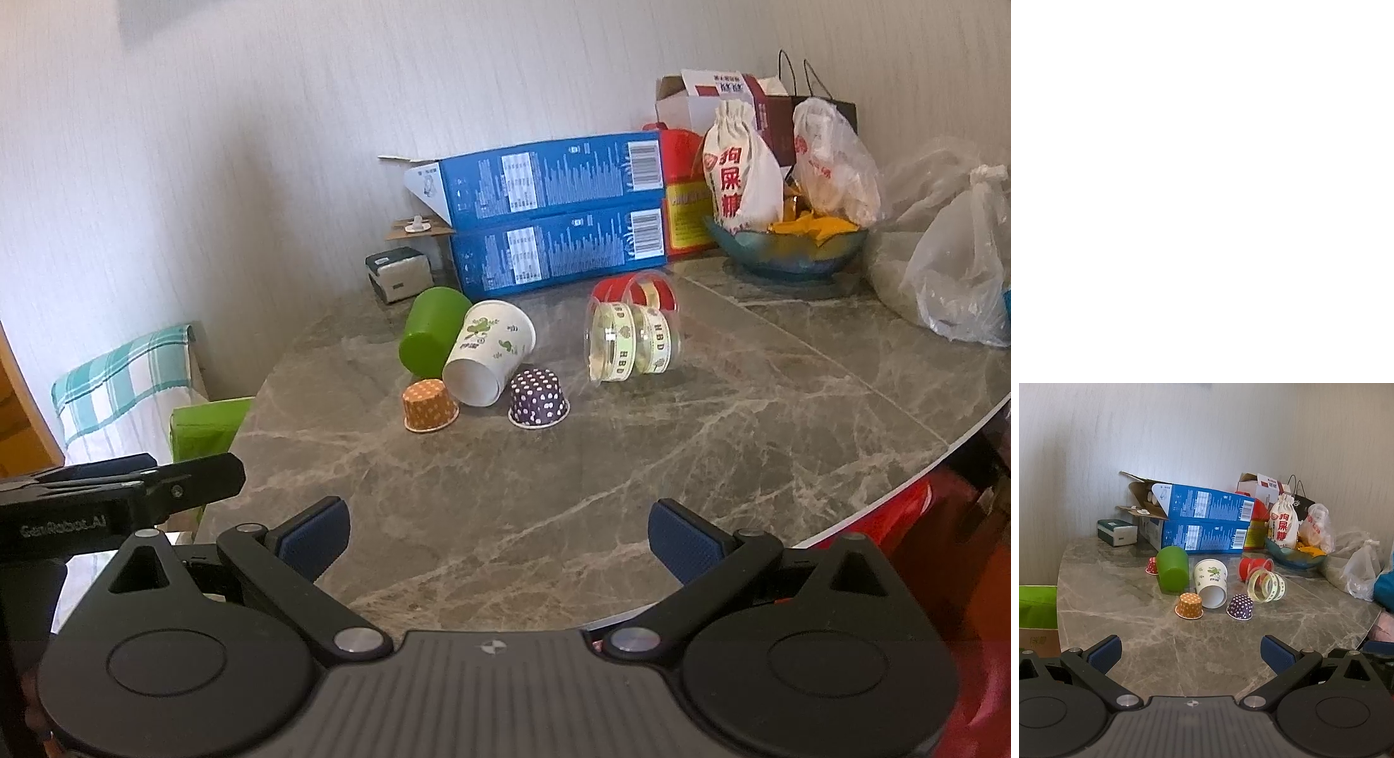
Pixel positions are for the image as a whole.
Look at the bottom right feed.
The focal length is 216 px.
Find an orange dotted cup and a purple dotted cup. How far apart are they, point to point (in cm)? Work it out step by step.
Orange dotted cup: at (1189, 606), depth: about 34.9 cm
Purple dotted cup: at (1240, 607), depth: about 37.3 cm
Gap across the image: about 9.0 cm
Depth gap = 37.3 - 34.9 = 2.4 cm
Straight-line distance = sqrt(gap across the image^2 + depth gap^2) = sqrt(9.0^2 + 2.4^2) = 9.3 cm
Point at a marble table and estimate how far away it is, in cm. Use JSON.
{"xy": [1190, 651], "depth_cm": 28.8}
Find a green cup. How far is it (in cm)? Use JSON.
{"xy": [1172, 571], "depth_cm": 40.6}
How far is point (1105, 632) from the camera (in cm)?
29.4
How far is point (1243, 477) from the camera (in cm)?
90.0
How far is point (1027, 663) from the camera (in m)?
0.07
